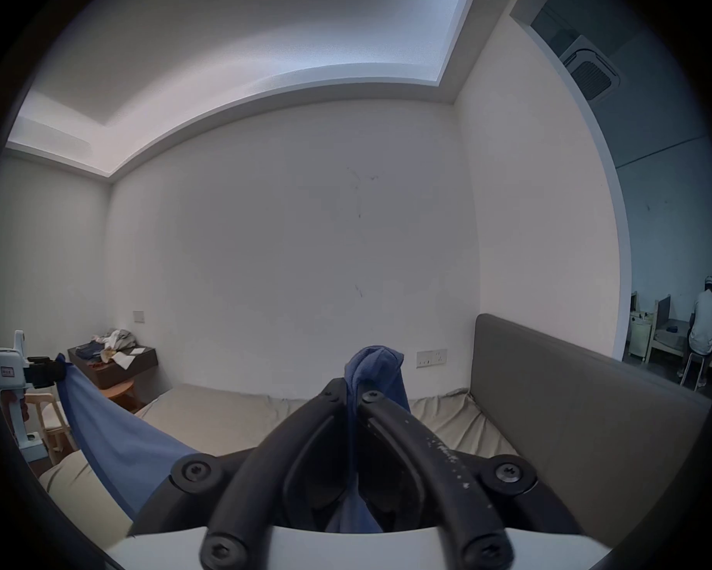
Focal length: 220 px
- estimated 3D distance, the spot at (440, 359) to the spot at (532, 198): 93.3 cm
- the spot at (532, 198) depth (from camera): 62.3 cm
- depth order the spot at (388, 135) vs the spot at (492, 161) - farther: the spot at (388, 135)
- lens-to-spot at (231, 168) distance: 113.2 cm
